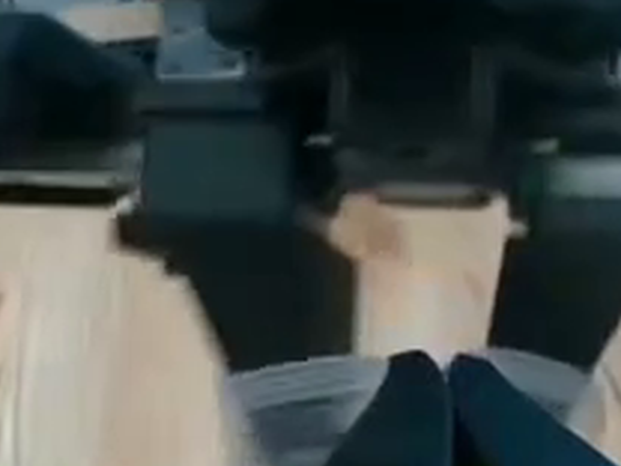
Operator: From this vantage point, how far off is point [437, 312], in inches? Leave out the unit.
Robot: 15.8
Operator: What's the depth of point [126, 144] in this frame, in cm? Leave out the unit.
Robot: 16.3
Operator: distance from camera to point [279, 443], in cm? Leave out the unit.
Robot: 14.6
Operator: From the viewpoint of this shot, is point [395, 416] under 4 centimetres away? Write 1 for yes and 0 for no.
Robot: 0
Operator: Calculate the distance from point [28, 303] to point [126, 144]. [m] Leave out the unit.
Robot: 0.285
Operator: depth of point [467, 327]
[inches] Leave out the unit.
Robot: 15.4
